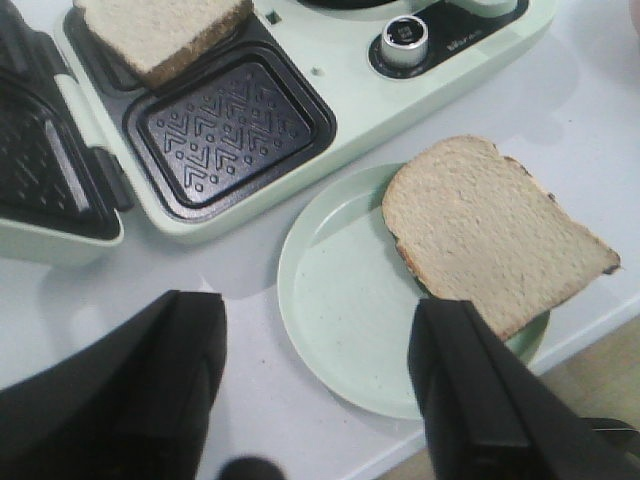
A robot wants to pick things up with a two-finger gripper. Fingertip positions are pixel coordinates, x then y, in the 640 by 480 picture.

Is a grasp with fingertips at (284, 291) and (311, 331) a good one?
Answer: No

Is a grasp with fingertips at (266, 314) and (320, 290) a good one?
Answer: Yes

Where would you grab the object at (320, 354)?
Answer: [[280, 327], [320, 310]]

